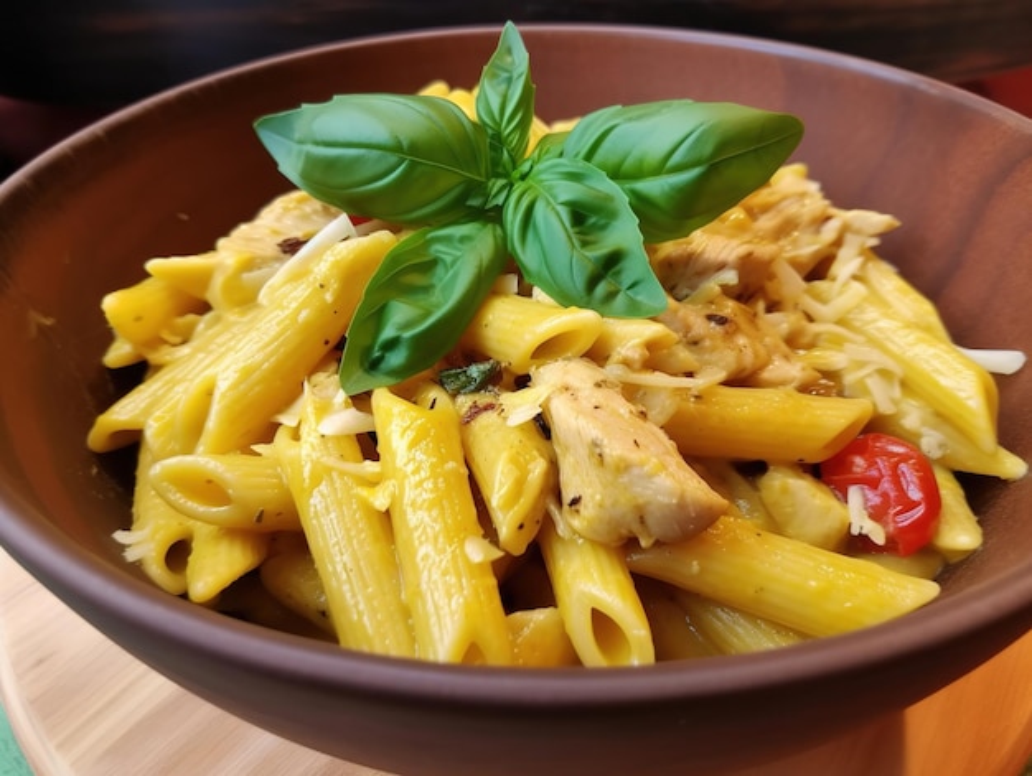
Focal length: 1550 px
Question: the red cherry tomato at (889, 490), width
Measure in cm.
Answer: 2.1 cm or so.

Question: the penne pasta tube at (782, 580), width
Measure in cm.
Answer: 1.2 cm or so.

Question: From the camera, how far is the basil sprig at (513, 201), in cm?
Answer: The depth is 26.3 cm.

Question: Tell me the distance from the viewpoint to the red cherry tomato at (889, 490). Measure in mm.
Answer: It's roughly 259 mm from the lens.

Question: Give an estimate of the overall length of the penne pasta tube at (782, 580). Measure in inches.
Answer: 1.8 in or so.

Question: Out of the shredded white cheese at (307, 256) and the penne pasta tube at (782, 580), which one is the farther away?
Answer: The shredded white cheese, I'd say.

